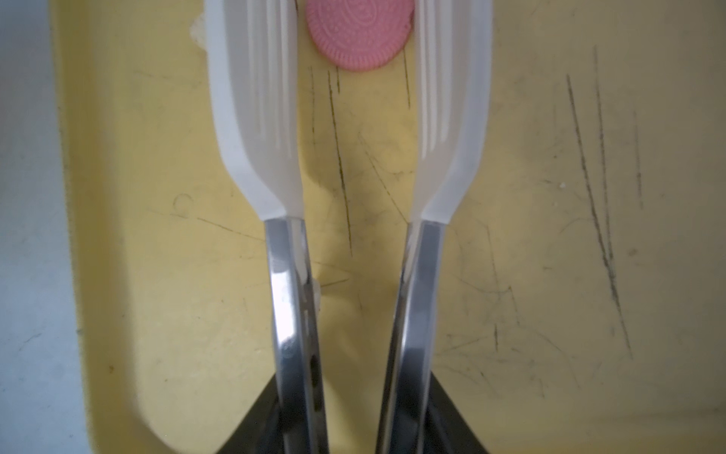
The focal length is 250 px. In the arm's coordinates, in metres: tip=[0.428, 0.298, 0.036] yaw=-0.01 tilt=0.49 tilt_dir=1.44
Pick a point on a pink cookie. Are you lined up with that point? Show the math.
Pink cookie: at (360, 33)
Where the gripper would land: (353, 358)
Gap right in the image ≈ 0.001 m
Gap up in the image ≈ 0.122 m
Image right, in the arm's axes = (cos(yaw), sin(yaw)) = (cos(-0.01), sin(-0.01)) = (1.000, -0.010)
Image up, in the arm's axes = (-sin(yaw), cos(yaw)) = (0.010, 1.000)
Move = gap right × image right + gap up × image up = 0.001 × (1.000, -0.010) + 0.122 × (0.010, 1.000) = (0.002, 0.122) m
Target = tip + move = (0.428, 0.298) + (0.002, 0.122) = (0.430, 0.420) m
Distance to move = √(0.002² + 0.122²) = 0.122 m
Lined up (within 0.02 m)? 0.122 ≥ 0.02, so no
